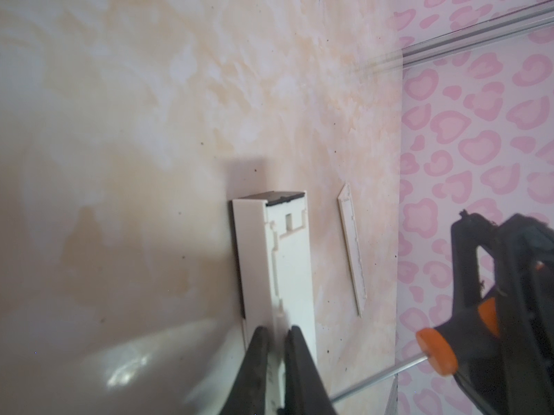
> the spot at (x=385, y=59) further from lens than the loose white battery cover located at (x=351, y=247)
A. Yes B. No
A.
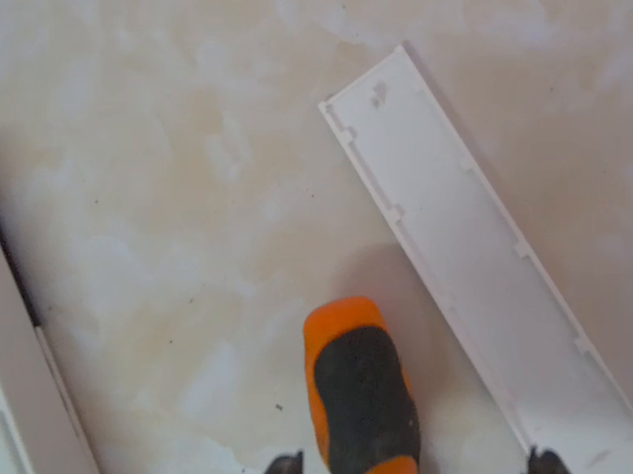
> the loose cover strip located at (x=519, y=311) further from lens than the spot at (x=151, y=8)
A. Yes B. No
B.
